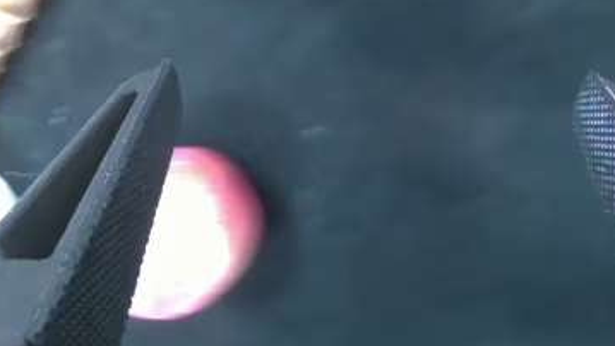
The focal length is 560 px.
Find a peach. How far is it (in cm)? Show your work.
Location: (194, 228)
Endpoints: (183, 318), (228, 158)
Size in pixels = √((228 - 183)² + (318 - 158)²) = 166 px
Actual size ≈ 7.1 cm
Depth = focal length × actual size / size in pixels = 560 × 7.1 / 166 = 24.0 cm
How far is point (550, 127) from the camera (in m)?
0.247
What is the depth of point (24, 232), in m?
0.085
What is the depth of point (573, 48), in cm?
23.8
